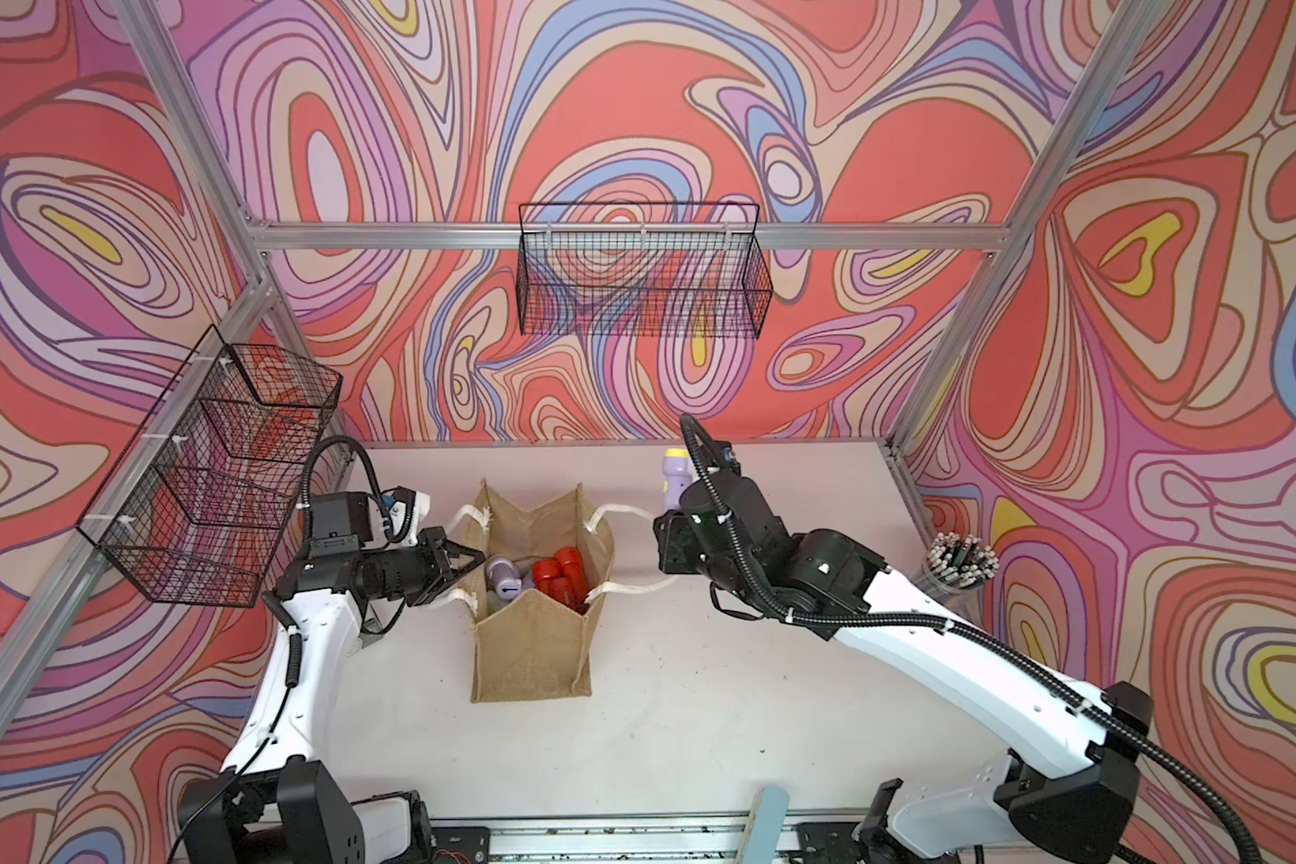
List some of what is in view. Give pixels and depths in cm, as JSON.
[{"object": "burlap tote bag", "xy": [540, 647], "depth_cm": 81.3}, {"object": "small green white device", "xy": [362, 640], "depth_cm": 91.5}, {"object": "cup of pens", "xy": [959, 560], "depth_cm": 86.4}, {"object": "grey blue bar", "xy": [771, 800], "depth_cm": 77.3}]
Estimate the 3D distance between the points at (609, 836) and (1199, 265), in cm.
97.3
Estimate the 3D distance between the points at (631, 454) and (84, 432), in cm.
88.0
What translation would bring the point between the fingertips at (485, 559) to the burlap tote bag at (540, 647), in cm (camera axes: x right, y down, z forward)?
7.3, 12.7, 2.4
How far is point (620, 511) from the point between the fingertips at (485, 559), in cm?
20.0
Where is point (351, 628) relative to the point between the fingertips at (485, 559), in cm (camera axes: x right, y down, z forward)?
-8.3, 4.2, -23.4
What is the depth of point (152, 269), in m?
0.733
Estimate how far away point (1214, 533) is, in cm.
62.3
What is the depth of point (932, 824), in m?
0.581
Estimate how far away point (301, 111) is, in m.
0.793
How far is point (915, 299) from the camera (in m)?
1.011
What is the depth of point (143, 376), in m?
0.720
